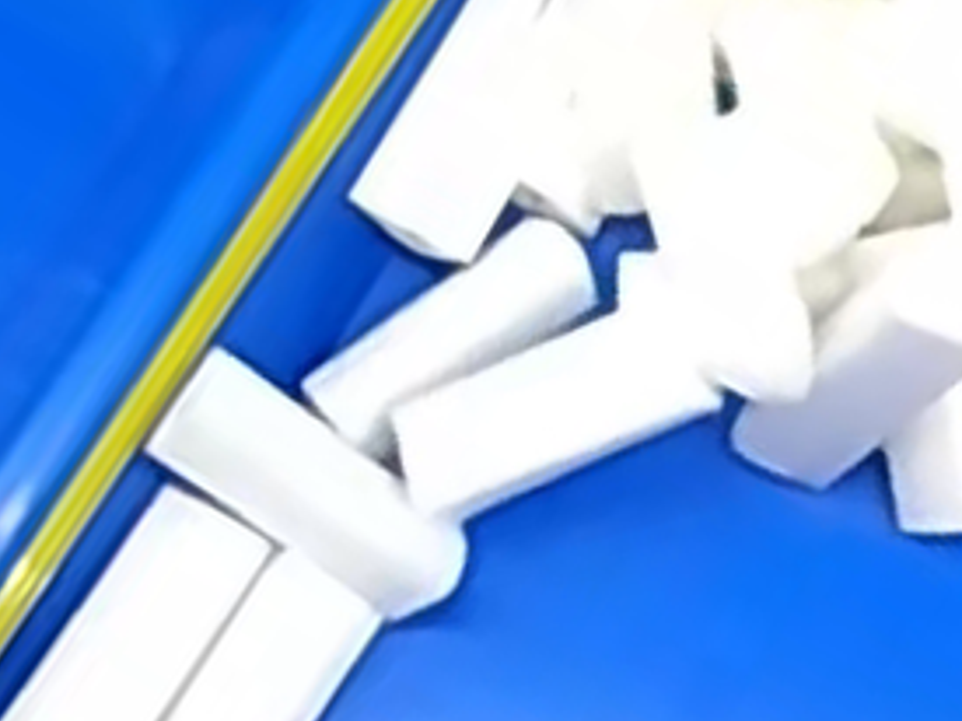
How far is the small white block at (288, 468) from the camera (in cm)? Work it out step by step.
Opposite edges: (177, 395), (457, 585)
Actual size: about 4.9 cm
Size in the image = sqrt((457 - 177)^2 + (585 - 395)^2) = 338 px
Focal length: about 2280 px
Distance = focal length * actual size / size in the image = 2280 * 4.9 / 338 = 33.1 cm
